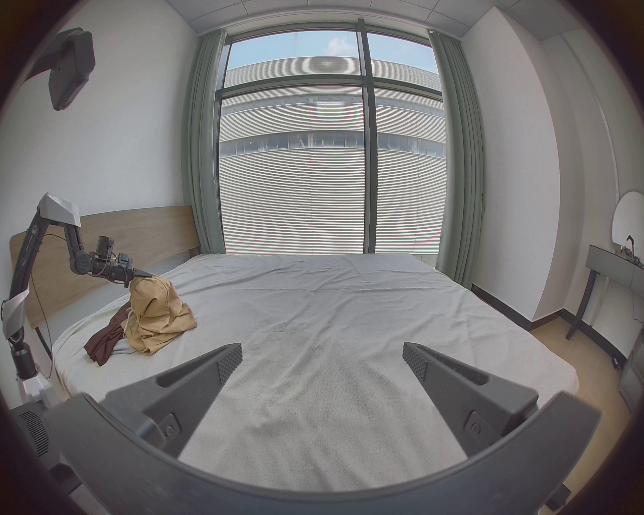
What's the range from the camera to the surface at (478, 242), in feet? No need to be exact. about 4 feet
Estimate how far from the lens the surface at (464, 146) is. Use feet. No need to be exact. about 4 feet
Let me know the depth of the surface at (210, 114). Use feet. No need to be exact. about 4 feet
